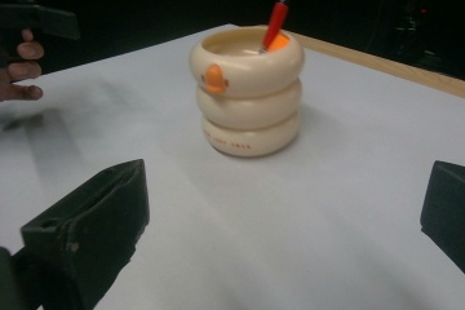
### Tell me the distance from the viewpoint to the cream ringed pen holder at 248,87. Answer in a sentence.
From where the picture was taken, the cream ringed pen holder at 248,87 is about 220 mm away.

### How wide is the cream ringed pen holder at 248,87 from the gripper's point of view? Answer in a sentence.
In reality, the cream ringed pen holder at 248,87 is 94 mm wide.

